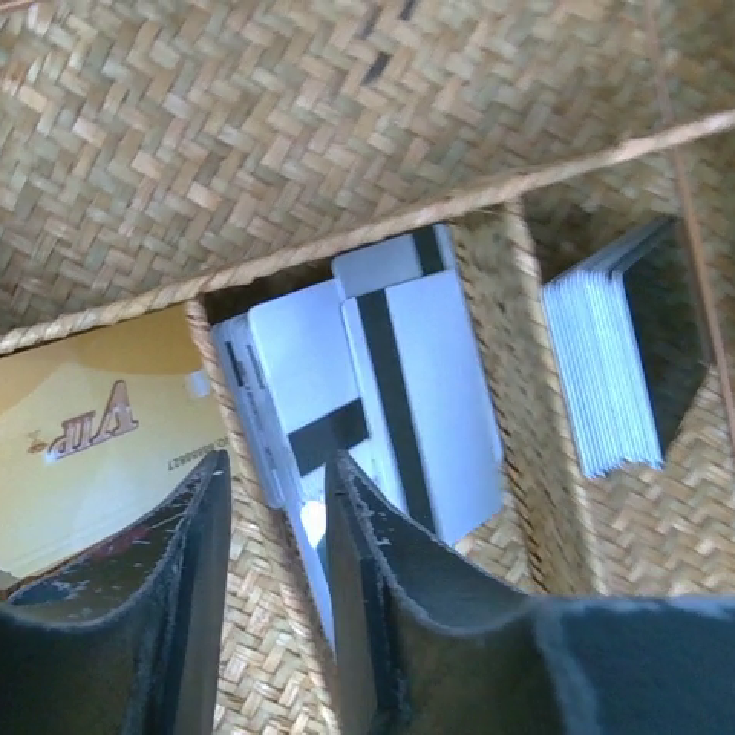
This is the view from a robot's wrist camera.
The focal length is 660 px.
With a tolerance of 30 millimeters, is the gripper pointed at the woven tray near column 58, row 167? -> No
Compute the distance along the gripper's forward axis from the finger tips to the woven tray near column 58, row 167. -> About 10.7 centimeters along the axis.
